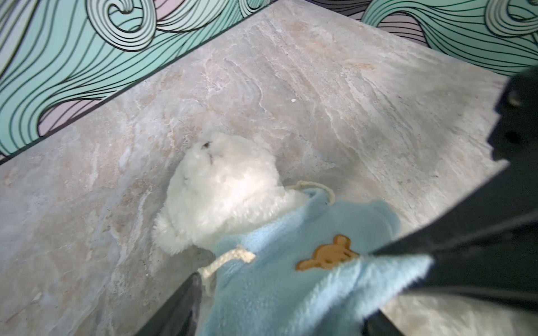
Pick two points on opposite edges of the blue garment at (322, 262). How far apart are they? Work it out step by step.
True size ≈ 9.6 cm
Endpoints: (229, 262), (431, 262)
Apparent size = 431 − 229 = 202 px
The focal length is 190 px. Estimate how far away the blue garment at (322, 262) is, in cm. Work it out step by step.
Depth = focal length × true size ÷ apparent size = 190 × 9.6 ÷ 202 = 9.0 cm
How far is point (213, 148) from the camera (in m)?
0.162
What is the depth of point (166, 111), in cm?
32.8
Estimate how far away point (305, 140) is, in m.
0.297
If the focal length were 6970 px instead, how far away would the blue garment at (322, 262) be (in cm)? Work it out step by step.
Depth = focal length × true size ÷ apparent size = 6970 × 9.6 ÷ 202 = 331.2 cm
